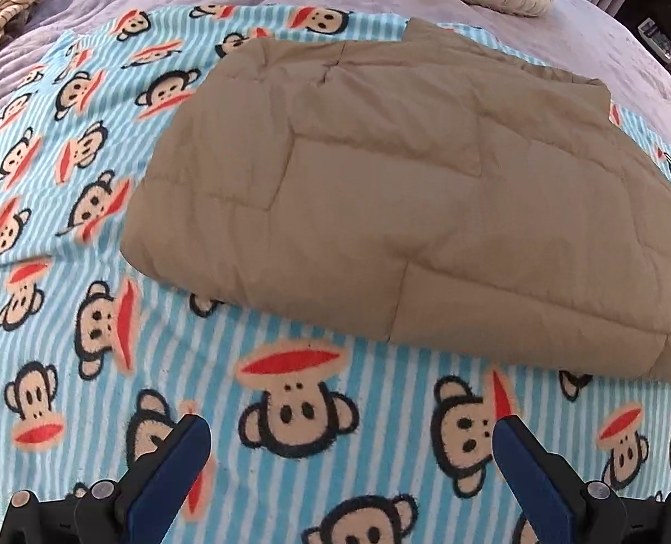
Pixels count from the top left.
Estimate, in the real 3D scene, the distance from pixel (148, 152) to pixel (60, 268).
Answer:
About 13.3 centimetres
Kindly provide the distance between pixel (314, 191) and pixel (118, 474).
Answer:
About 23.3 centimetres
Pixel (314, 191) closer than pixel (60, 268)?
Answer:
Yes
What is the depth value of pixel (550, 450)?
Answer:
About 18.7 centimetres
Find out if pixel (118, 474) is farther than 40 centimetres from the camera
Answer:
No
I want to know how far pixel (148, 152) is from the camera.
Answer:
About 27.4 centimetres
